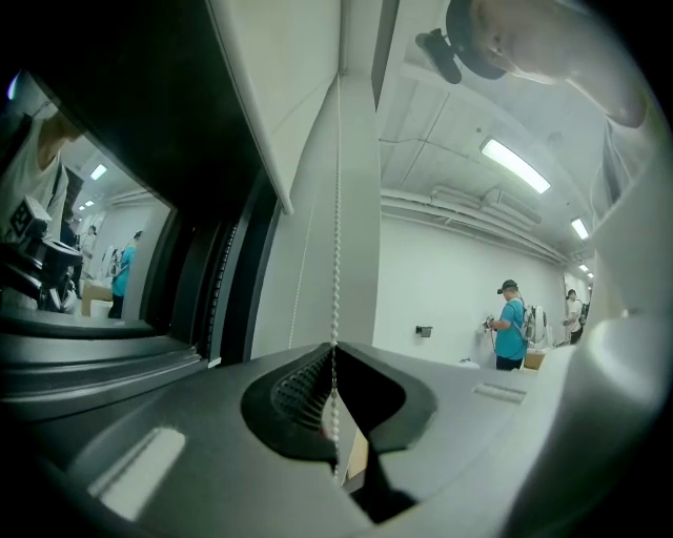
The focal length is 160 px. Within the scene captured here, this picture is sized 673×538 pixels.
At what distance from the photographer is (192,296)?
204mm

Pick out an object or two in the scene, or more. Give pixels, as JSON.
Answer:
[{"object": "blue shirt", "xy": [512, 327]}]

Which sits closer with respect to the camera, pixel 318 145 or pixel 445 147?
pixel 318 145

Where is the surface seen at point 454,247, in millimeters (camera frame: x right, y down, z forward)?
(1908, -301, 2149)

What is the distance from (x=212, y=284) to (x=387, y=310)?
1976 millimetres

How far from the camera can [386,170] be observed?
1.807 m

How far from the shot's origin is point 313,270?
30.6cm

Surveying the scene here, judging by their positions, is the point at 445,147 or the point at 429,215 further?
the point at 429,215

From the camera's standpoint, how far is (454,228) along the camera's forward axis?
214.9 centimetres

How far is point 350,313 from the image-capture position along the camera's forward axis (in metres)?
0.286

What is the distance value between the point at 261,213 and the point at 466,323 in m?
2.808

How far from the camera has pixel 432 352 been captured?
5.866 feet

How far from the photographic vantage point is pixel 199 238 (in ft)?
0.749

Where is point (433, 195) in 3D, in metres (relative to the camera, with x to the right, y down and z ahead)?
(1.254, -0.890, 1.710)

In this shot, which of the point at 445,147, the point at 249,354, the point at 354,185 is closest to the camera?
the point at 249,354

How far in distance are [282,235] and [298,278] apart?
0.100m

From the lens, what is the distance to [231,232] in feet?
0.778

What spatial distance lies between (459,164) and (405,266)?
148.7 cm
